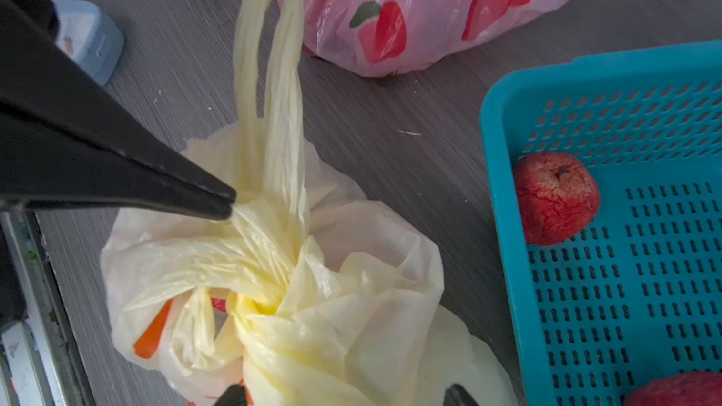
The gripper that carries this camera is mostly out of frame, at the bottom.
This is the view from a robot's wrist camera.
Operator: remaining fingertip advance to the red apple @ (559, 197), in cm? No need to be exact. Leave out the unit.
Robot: 14
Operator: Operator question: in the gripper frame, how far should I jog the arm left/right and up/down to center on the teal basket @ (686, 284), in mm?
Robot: 261 right; 69 down
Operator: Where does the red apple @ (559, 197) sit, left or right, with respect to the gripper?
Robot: right
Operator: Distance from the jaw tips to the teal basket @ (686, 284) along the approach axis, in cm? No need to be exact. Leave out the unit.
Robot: 14
